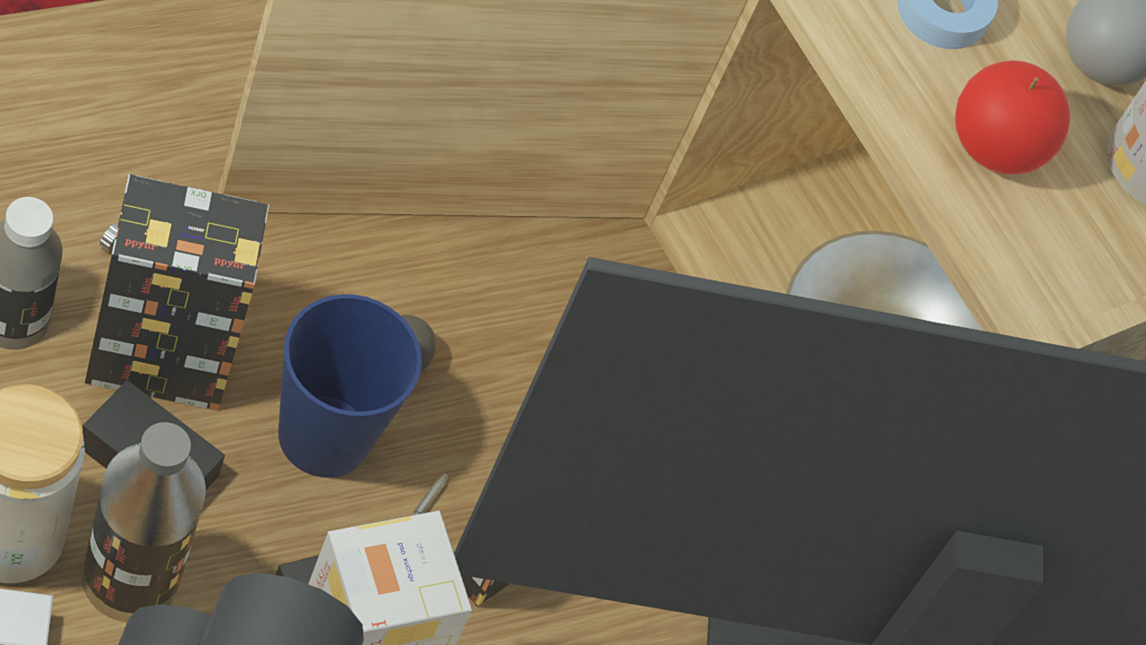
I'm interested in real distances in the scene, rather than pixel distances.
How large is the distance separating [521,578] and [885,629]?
0.236 meters

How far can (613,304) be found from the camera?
1757 millimetres

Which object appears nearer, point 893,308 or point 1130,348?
point 1130,348

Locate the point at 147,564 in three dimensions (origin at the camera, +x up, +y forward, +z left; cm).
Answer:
(-15.2, 202.5, 26.8)

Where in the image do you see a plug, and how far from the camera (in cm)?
(431, 494), 218.8 cm

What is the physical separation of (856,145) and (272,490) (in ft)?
1.766

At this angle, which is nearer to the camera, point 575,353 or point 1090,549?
point 575,353

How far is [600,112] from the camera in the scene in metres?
2.216

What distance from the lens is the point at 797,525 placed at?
77.14 inches

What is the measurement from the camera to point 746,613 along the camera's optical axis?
2066 millimetres

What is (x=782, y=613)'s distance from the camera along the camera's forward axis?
6.765 ft

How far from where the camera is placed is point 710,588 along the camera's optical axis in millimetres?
2039

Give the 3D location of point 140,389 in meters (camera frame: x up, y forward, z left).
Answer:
(-0.045, 2.176, 0.293)

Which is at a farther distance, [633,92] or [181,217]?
[633,92]

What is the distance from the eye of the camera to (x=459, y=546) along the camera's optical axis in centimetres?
202.0

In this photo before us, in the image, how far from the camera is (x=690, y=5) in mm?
2116

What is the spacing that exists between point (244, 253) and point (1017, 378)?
1.748 ft

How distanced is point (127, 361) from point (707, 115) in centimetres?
43.3
